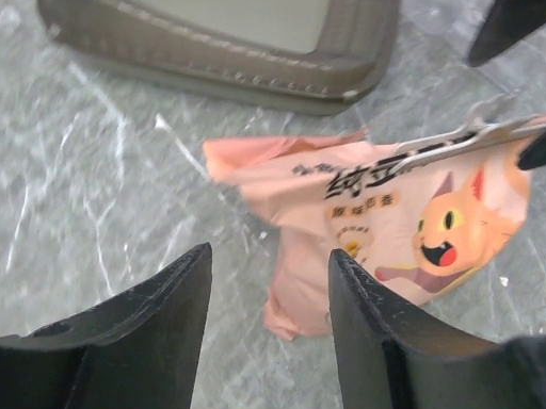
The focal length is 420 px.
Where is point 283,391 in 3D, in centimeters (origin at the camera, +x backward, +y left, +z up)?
(-35.5, -0.9, -16.0)

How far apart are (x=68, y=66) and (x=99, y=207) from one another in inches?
6.76

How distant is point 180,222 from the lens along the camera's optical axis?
0.403m

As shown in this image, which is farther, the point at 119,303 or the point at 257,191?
the point at 257,191

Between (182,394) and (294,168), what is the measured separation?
7.43 inches

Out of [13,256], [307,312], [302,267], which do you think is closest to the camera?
[302,267]

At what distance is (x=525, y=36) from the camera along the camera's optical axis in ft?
0.805

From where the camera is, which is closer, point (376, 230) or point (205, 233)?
point (376, 230)

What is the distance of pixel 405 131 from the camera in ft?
1.510

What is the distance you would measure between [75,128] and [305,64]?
0.243 m

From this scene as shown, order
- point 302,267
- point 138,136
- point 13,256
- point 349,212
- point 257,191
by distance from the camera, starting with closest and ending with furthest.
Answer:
point 257,191 → point 349,212 → point 302,267 → point 13,256 → point 138,136

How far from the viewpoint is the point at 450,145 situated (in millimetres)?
265

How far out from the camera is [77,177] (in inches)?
16.21

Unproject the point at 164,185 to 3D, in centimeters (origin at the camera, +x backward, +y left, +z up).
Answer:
(-41.5, 10.6, 1.8)

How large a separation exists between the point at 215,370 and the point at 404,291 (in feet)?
0.570

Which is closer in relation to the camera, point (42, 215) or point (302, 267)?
point (302, 267)

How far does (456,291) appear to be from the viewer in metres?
0.398

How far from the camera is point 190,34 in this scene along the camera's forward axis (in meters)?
0.371

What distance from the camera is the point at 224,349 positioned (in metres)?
0.364

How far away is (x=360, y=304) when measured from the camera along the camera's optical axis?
9.1 cm

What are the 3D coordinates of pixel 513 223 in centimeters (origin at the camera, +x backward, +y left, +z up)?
(-31.4, -18.5, -1.4)

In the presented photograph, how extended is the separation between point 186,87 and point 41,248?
20.7cm

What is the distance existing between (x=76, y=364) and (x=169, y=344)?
4.3cm
